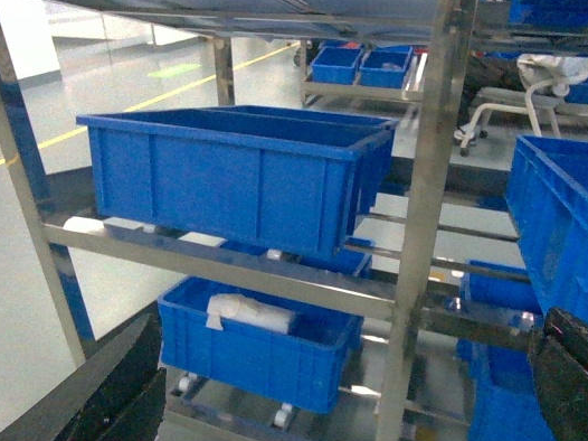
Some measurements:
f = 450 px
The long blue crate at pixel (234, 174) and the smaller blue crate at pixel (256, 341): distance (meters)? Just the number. 0.398
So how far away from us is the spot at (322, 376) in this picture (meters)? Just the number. 0.892
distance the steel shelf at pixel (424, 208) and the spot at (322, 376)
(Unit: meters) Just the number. 0.501
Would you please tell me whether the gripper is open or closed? The gripper appears to be open, with its two dark fingers wide apart at the lower corners.
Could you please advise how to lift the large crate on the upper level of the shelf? Grip it firmly and keep it level.
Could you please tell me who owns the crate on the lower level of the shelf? I can't tell from the photo.
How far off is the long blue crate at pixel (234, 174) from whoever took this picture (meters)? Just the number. 0.683
